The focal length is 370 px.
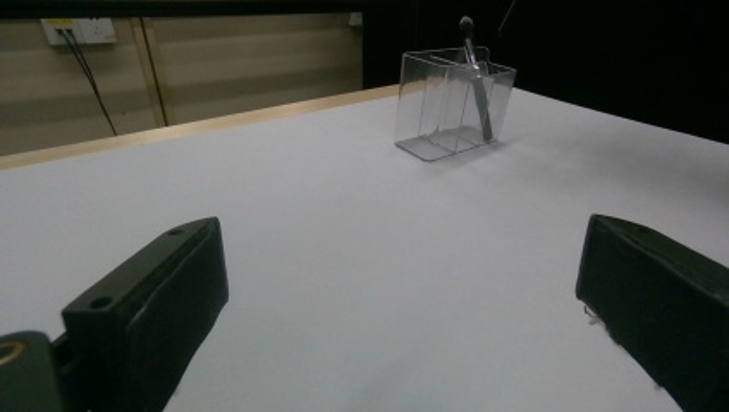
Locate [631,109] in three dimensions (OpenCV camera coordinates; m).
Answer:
(0.578, -0.212, 0.802)

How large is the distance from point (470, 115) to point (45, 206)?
0.392 m

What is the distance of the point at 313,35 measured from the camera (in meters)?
1.644

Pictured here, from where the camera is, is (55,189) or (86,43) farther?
(86,43)

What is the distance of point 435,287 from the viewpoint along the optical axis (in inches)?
9.59

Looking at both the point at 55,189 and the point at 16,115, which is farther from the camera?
the point at 16,115

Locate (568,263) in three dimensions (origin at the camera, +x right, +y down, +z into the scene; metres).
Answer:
(0.149, 0.042, 0.272)

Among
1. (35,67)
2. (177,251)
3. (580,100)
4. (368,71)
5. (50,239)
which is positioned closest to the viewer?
(177,251)

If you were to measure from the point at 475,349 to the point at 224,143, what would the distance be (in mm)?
329

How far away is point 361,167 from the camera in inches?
14.98

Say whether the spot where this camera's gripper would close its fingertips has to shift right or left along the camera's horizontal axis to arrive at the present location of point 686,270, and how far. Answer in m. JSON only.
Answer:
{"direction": "right", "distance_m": 0.047}

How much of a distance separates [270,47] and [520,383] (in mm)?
1621

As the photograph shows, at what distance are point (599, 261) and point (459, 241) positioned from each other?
0.669ft

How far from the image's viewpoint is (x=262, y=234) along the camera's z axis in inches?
10.95

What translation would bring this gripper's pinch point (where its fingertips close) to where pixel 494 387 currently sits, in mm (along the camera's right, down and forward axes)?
(55, 83, 73)

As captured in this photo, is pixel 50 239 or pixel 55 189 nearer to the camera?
pixel 50 239

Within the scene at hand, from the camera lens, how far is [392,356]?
19.8cm

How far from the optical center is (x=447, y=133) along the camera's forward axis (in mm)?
392

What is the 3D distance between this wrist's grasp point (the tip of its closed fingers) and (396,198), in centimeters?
22.1

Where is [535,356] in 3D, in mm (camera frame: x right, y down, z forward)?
(93, 82, 203)

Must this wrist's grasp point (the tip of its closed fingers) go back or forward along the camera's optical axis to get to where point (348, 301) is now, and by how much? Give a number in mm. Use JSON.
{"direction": "forward", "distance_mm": 115}

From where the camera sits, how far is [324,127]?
462 mm

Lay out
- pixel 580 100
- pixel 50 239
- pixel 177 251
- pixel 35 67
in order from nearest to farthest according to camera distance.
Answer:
pixel 177 251
pixel 50 239
pixel 580 100
pixel 35 67

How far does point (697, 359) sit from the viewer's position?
6.2 cm

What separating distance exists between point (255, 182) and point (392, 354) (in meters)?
0.209

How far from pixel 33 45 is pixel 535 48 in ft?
4.587

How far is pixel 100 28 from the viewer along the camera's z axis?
45.18 inches
